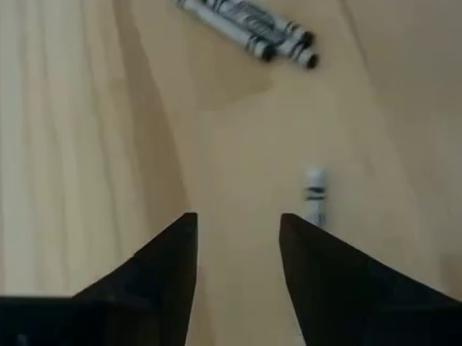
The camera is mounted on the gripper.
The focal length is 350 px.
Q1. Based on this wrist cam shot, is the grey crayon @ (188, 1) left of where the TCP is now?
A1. Yes

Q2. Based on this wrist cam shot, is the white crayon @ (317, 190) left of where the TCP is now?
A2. No

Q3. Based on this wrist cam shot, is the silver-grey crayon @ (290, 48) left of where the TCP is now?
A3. No

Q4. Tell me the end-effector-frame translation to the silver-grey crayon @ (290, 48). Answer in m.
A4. Move 0.032 m right, 0.054 m up and 0.102 m forward.

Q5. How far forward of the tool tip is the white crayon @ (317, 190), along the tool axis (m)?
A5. 0.063 m from the fingertips.

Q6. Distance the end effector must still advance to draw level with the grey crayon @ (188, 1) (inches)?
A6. 5.7 in ahead.

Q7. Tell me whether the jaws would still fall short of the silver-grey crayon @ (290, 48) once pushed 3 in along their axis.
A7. Yes

